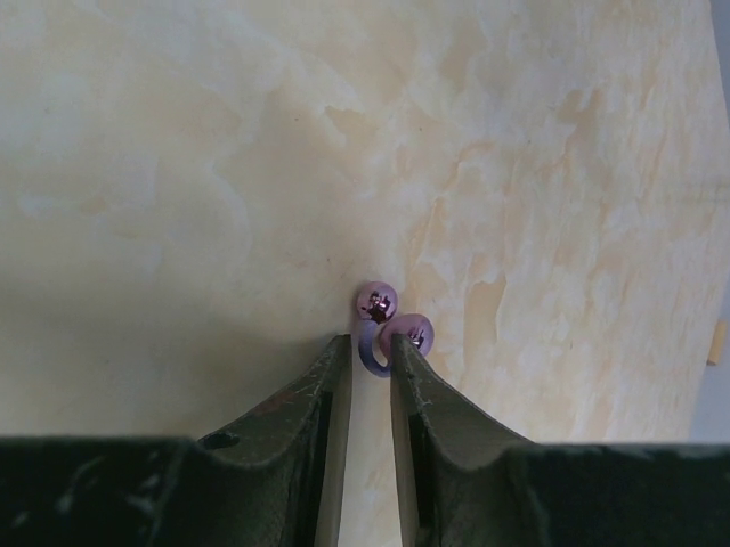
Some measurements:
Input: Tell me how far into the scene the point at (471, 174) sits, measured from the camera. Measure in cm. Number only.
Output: 18.8
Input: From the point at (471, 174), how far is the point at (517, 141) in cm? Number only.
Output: 3.5
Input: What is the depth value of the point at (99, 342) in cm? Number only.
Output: 10.6
